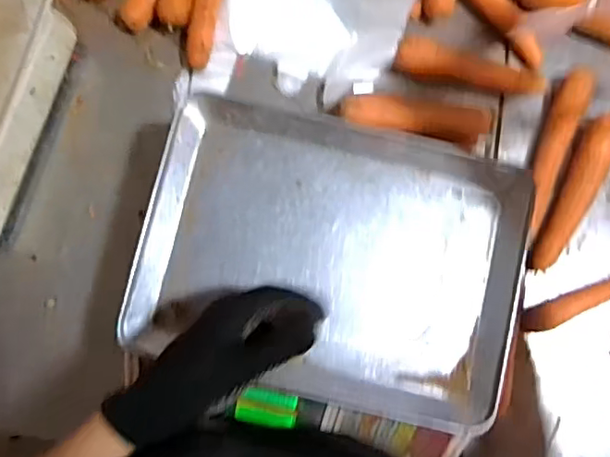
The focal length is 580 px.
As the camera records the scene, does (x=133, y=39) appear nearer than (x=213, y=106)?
No

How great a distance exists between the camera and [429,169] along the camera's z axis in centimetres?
53.0

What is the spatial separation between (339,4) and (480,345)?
1.302 ft

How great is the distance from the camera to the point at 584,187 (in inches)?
23.91

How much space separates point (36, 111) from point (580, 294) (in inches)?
24.18

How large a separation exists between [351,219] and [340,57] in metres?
0.224

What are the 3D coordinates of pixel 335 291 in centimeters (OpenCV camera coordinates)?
(2.8, 5.6, 51.6)

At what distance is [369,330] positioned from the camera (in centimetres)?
51.1

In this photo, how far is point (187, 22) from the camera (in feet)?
2.092

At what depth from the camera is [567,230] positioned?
60.6 centimetres

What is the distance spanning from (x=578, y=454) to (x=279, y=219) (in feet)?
1.321

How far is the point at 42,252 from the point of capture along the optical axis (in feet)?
2.097

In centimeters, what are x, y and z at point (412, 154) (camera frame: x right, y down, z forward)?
(9.8, -6.7, 53.0)

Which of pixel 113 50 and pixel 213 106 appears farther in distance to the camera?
pixel 113 50

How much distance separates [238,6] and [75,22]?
0.622 feet

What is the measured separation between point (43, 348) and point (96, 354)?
0.059 m

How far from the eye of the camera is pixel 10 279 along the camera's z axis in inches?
25.10

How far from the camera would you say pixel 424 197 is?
1.722ft

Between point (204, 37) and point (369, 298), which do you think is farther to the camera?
point (204, 37)

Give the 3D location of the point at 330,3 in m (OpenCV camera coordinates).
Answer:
(0.029, -0.253, 0.656)

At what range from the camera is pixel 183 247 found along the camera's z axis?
0.521 metres
